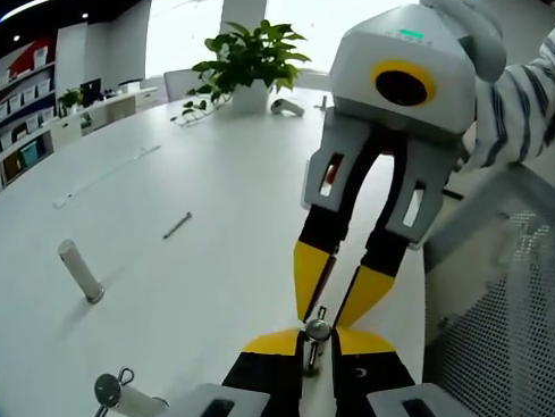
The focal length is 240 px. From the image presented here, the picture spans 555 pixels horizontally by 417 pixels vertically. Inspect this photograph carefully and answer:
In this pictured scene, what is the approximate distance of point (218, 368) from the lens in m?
0.143

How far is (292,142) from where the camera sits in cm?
54.7

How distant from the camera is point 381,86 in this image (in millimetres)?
88

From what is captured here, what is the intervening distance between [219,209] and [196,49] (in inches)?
136.65

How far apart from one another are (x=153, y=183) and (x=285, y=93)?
1203 mm

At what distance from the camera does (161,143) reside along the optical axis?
0.546 m

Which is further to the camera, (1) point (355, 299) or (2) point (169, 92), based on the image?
(2) point (169, 92)

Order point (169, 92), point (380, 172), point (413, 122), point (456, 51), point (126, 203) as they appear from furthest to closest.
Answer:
point (169, 92) > point (380, 172) > point (126, 203) > point (413, 122) > point (456, 51)

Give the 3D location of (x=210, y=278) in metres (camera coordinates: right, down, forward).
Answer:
(-0.065, 0.065, 0.214)

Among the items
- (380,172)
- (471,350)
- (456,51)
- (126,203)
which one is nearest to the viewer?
(456,51)

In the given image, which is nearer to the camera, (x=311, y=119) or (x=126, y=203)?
(x=126, y=203)

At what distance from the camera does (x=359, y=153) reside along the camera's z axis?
5.08 inches

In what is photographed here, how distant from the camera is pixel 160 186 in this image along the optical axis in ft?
1.179

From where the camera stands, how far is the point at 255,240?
0.263 meters

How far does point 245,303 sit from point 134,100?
10.870 feet

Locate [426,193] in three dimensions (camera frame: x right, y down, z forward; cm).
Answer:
(8.0, -0.9, 11.2)

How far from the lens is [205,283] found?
0.689 feet

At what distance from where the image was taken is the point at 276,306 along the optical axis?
0.192 meters

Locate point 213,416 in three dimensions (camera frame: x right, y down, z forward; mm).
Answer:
(-20, 56, 45)

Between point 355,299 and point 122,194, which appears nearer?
point 355,299

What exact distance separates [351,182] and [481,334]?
194 mm

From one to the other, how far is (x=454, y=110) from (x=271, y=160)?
1.262 ft

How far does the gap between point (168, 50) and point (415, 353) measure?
4260 millimetres
